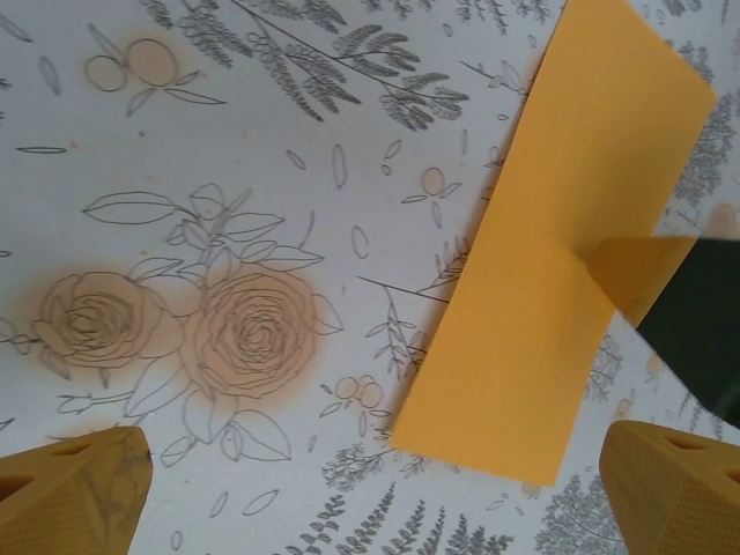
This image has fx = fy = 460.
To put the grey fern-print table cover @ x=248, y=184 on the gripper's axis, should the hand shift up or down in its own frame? up
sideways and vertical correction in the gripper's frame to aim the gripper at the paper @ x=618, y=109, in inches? right 4.0 inches, up 2.2 inches
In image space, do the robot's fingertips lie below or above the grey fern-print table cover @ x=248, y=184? below
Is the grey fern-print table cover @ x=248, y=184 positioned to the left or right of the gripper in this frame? left
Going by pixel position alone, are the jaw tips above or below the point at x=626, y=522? above
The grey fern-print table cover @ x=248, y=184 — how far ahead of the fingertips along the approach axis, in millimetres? around 57 millimetres
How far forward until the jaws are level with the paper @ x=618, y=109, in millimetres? around 130 millimetres
